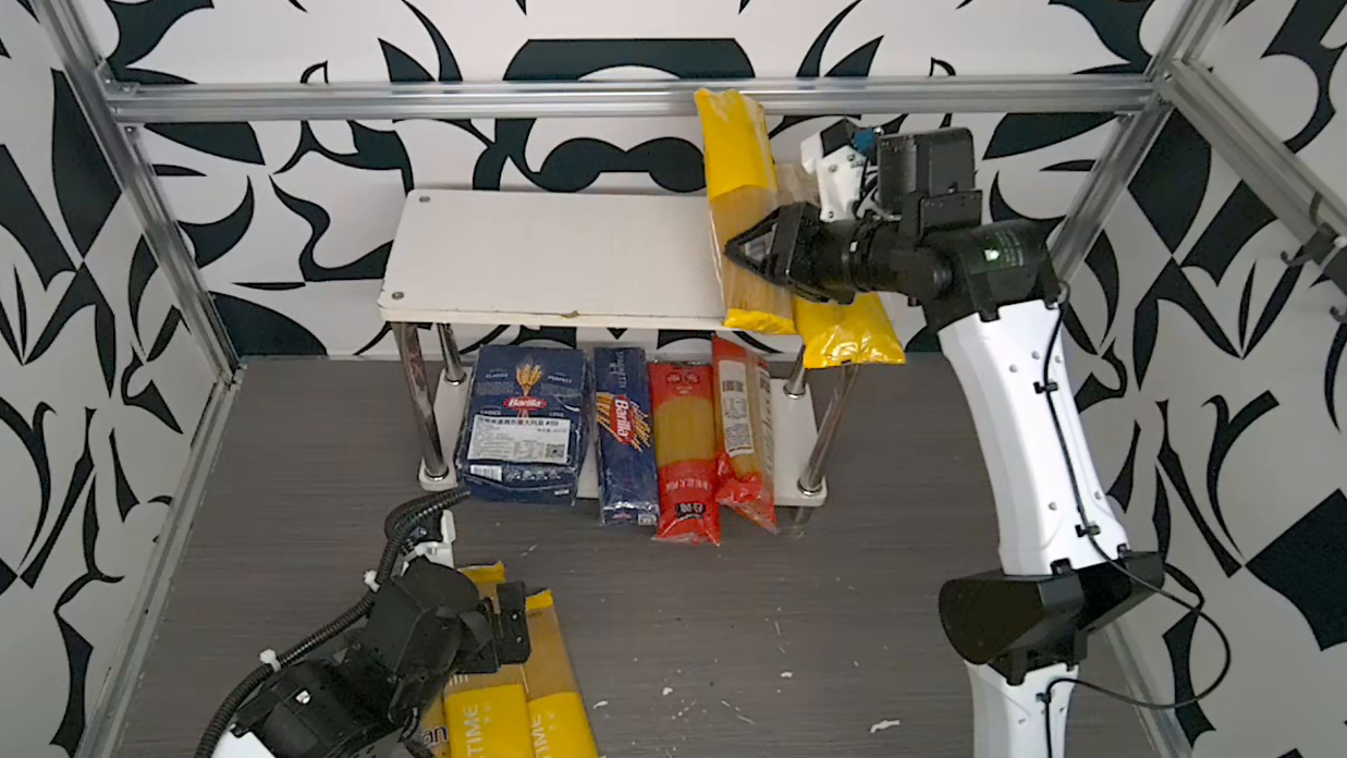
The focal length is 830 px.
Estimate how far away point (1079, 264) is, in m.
1.107
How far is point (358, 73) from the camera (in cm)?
94.4
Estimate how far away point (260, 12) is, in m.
0.881
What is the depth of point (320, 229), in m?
1.103
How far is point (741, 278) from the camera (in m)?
0.757
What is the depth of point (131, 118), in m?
0.969
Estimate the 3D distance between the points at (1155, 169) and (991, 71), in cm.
24.0
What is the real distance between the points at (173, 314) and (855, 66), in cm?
93.8
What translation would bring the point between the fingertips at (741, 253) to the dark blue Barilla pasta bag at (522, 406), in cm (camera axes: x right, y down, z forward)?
-22.4, 13.7, 21.0
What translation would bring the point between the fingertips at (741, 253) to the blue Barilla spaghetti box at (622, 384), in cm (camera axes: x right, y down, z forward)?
-10.0, 10.6, 27.9
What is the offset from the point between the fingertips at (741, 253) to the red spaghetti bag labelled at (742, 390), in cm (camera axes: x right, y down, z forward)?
5.2, 11.4, 26.6
